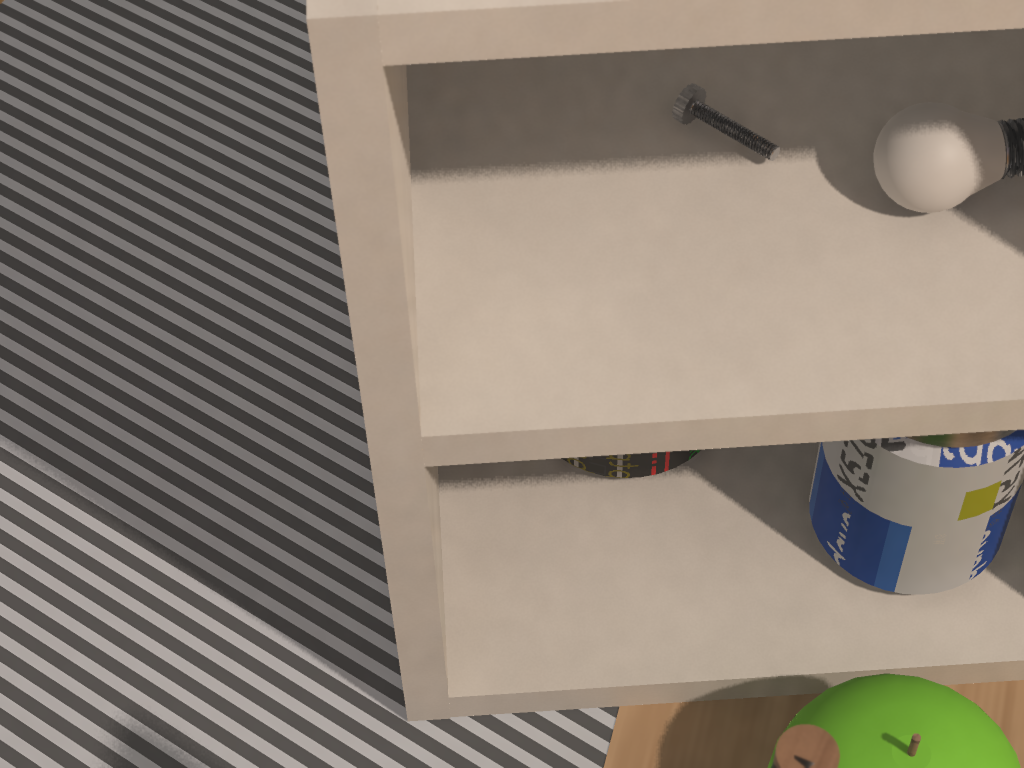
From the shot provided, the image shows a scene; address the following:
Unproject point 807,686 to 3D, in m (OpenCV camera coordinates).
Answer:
(0.098, 0.101, 0.653)

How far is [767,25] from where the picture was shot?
0.407 m

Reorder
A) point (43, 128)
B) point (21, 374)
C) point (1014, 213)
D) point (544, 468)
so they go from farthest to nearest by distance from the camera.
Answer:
point (43, 128), point (21, 374), point (544, 468), point (1014, 213)

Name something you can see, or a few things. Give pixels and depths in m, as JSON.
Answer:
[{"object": "bolt", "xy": [697, 108], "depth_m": 0.578}]

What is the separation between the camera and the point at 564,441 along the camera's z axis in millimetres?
527

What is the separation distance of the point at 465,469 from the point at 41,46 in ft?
0.977

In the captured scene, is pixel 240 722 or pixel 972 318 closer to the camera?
pixel 972 318

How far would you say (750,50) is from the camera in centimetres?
60.3

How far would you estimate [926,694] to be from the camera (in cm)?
58.3

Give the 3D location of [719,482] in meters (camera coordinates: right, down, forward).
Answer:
(0.073, 0.035, 0.691)

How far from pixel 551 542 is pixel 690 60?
177mm

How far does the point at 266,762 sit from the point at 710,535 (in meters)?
0.169

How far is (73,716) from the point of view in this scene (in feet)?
2.163

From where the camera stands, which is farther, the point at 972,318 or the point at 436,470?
the point at 436,470

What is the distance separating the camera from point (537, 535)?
26.76 inches

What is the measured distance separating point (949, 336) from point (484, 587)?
0.662ft

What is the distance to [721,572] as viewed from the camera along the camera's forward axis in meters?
0.669

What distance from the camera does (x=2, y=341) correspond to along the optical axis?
29.65 inches
